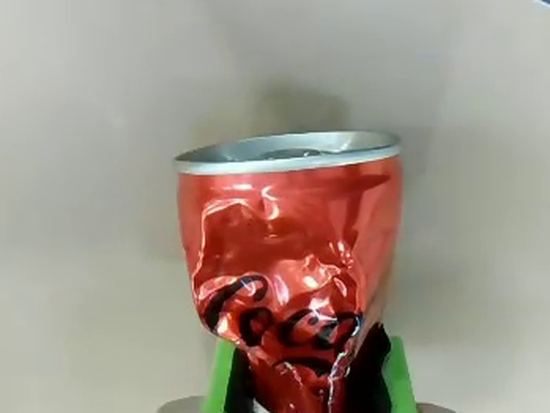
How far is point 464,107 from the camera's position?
0.526 ft

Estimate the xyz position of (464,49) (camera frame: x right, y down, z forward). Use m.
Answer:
(0.055, -0.046, 0.155)

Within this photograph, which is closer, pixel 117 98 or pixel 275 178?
pixel 275 178

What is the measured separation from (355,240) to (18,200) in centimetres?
9.5

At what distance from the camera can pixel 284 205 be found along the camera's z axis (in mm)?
118

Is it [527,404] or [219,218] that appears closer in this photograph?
[219,218]

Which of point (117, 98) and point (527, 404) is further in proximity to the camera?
point (527, 404)

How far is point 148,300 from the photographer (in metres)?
0.165

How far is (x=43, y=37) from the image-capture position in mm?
140

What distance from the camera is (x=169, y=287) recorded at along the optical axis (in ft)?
0.539

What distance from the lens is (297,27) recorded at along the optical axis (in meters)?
0.148

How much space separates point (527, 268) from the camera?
179 millimetres

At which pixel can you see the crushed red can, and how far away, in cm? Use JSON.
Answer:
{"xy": [295, 368], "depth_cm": 12.4}

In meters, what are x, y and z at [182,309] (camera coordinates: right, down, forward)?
(-0.028, 0.031, 0.167)

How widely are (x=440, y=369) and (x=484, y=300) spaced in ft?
0.094

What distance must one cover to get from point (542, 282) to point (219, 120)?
0.121m

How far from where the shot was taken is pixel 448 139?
16.2 cm

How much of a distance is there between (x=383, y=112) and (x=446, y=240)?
0.045 m
